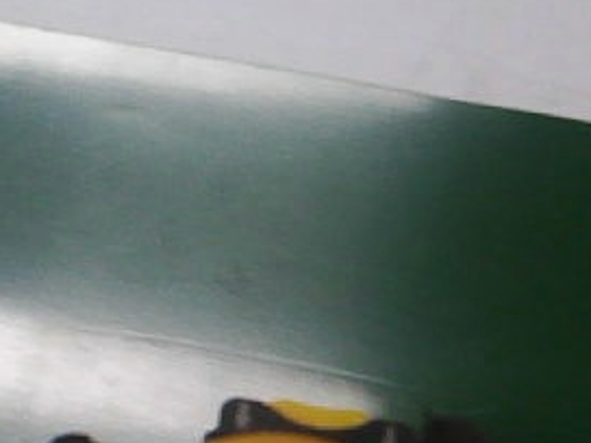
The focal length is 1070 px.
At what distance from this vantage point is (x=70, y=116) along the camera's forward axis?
23.9cm

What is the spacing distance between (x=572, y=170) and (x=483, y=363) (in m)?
0.045

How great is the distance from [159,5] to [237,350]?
135mm

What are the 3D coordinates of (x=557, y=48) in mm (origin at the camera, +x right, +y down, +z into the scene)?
(75, -49, 309)

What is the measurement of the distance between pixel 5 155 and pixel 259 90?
5.9 cm

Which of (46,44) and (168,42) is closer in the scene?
(46,44)

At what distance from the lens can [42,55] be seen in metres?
0.242

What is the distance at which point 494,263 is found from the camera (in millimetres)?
227

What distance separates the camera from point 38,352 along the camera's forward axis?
0.229 m

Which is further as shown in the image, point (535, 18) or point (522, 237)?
point (535, 18)

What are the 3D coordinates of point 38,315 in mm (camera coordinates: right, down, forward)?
(-56, 21, 230)

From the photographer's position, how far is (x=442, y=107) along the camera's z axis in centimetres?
23.3

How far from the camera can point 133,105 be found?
23.8 cm

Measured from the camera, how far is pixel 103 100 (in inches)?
9.41

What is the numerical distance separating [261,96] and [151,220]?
3.7 centimetres

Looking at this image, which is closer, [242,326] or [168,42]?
[242,326]

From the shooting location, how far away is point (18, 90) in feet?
0.789

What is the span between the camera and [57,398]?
0.226 m

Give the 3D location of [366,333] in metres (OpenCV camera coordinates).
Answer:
(0.015, 0.023, 0.225)

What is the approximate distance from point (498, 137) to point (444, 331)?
0.043m
